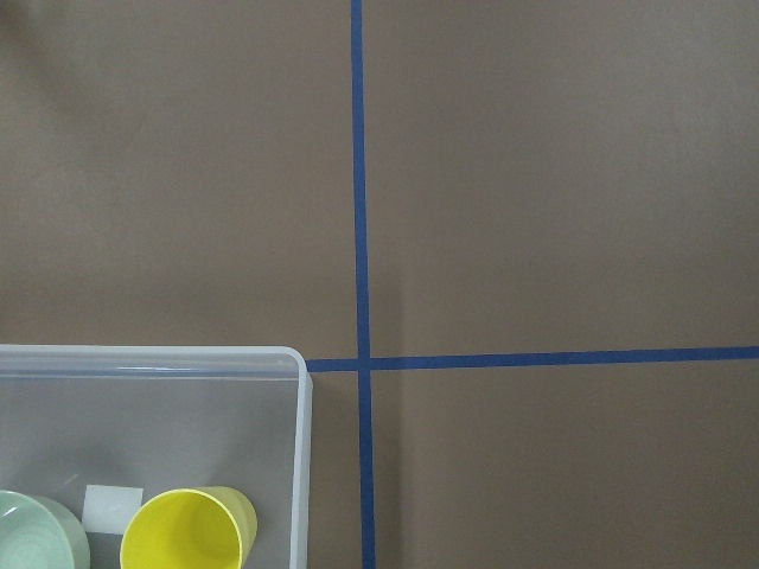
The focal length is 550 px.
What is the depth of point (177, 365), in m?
0.434
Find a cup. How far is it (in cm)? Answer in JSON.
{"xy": [183, 537], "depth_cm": 41.2}
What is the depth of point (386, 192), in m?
0.477
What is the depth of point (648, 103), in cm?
49.2
